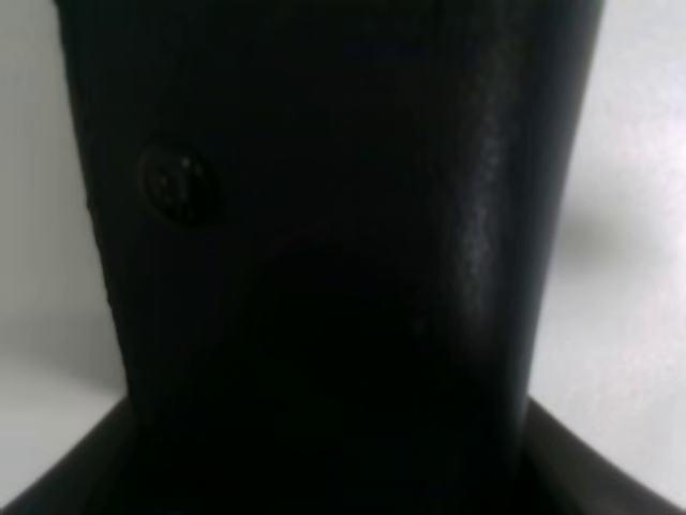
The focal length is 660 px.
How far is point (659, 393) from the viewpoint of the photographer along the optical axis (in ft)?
0.440

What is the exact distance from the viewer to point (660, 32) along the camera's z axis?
0.339 feet

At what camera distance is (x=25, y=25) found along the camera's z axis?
0.103m

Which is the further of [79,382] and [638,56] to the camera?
[79,382]

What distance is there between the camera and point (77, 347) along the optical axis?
0.428ft

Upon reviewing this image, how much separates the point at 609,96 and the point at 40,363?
0.117 metres

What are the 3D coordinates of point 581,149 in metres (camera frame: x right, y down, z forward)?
(0.039, -0.021, 0.112)

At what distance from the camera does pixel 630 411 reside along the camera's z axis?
0.446 feet

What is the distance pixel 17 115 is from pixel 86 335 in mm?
43

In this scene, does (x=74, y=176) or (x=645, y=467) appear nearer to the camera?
(x=74, y=176)

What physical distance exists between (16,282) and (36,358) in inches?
0.68

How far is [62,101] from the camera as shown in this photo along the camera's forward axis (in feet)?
0.356

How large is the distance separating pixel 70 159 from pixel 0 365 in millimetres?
48

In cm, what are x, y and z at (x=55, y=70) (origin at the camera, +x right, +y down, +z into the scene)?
(-4.7, -3.2, 10.6)

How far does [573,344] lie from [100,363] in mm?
94

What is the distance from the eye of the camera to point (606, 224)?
117 mm

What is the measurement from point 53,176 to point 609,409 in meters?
0.115

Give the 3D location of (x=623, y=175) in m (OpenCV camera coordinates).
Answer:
(0.047, -0.016, 0.113)

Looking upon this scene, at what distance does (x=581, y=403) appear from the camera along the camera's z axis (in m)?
0.136

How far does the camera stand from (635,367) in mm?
131

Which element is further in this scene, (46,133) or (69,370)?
(69,370)
